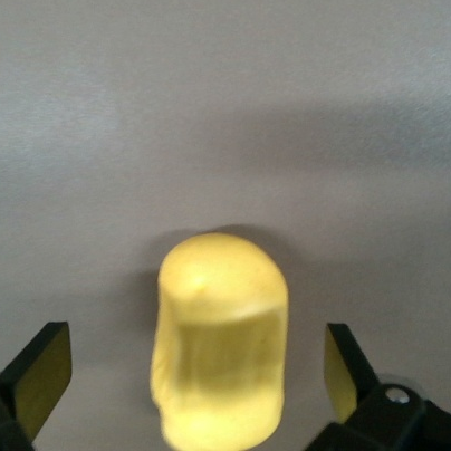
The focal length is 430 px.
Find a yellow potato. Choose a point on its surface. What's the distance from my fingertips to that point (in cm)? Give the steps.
Where the fingertips would meet: pixel (198, 351), depth ≈ 16.4 cm
Yellow potato: pixel (220, 334), depth ≈ 15.4 cm
Ahead = object depth - fingertip depth = 15.4 - 16.4 = -1.0 cm
Right of the fingertips ≈ 0.9 cm
Down from the fingertips ≈ -1.0 cm
Distance = √(ahead² + right² + down²) = √((-1.0)² + 0.9² + (-1.0)²) = 1.7 cm
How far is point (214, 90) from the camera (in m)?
0.18
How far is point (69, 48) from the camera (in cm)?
17.4
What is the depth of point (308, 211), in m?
0.18
